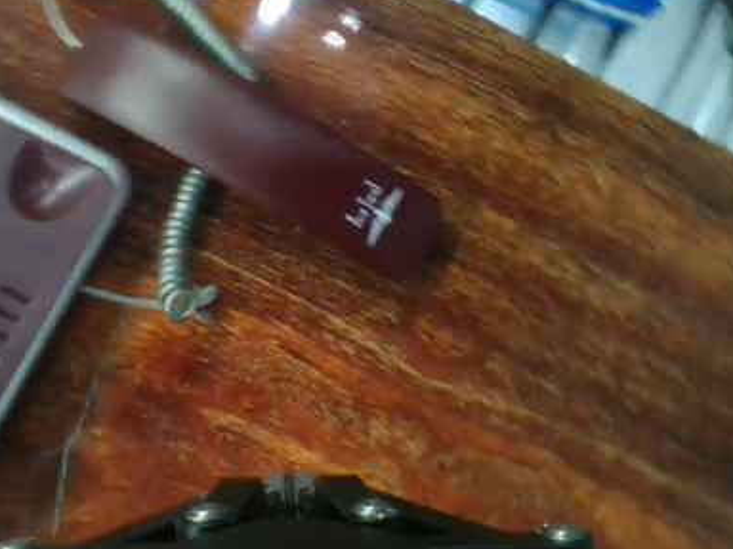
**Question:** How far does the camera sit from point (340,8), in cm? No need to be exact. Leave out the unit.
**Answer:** 43

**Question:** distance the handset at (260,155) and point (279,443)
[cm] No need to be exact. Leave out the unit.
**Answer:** 14

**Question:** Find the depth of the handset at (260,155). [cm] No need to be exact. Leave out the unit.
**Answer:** 39

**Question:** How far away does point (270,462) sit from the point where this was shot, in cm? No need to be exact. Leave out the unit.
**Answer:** 42

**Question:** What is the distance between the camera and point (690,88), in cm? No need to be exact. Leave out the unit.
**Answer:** 47

